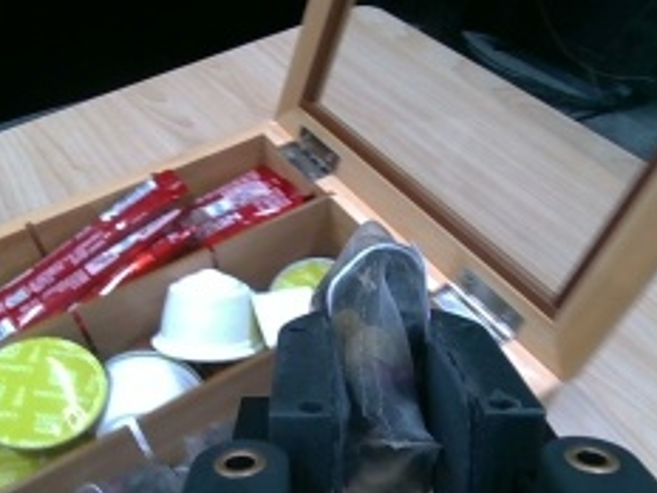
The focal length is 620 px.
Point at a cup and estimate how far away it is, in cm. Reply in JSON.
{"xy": [208, 327], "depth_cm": 27.3}
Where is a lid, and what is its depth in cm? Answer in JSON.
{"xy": [41, 381], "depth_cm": 25.4}
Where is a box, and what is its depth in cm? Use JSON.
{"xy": [553, 310], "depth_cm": 24.4}
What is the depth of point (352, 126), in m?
0.331
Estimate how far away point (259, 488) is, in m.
0.065
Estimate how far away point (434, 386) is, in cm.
9.3
